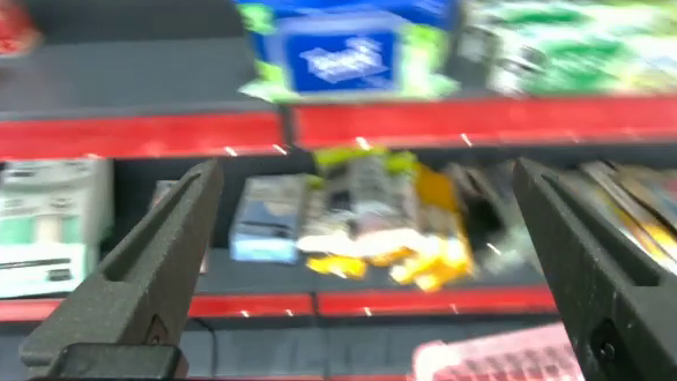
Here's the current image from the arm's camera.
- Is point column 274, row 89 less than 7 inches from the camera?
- nope
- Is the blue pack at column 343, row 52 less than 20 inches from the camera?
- yep
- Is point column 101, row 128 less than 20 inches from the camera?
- yep
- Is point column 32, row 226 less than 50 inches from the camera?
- yep
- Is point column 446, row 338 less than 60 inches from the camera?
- yep
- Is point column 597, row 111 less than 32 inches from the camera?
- yep
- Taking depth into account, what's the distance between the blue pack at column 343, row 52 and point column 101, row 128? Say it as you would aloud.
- ten inches
